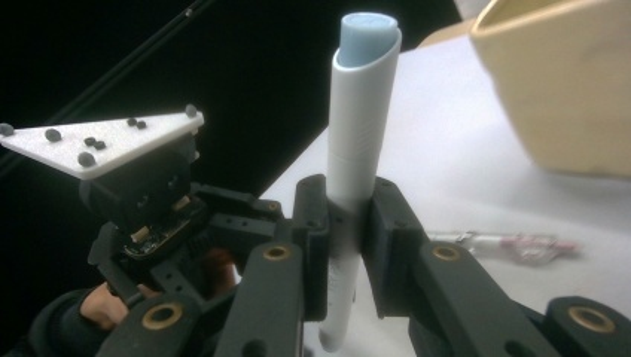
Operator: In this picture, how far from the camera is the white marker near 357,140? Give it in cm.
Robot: I'd say 7.5 cm.
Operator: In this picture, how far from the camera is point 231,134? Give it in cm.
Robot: I'd say 116.5 cm.
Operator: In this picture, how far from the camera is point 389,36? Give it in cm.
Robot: I'd say 6.1 cm.
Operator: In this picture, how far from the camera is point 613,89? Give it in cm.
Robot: I'd say 14.6 cm.
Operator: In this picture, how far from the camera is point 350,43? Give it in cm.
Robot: I'd say 6.3 cm.
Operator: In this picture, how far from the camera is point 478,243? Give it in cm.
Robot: I'd say 20.7 cm.
